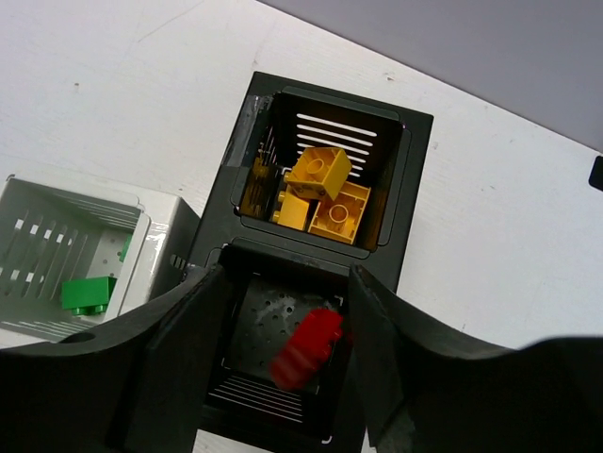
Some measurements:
the lime-yellow lego at (321,170), width
3.9 cm
The binned red lego at (306,351): how wide?
2.7 cm
Identify whichever of the binned green lego at (85,296) and the black container at (318,420) lies farther from the camera.
the binned green lego
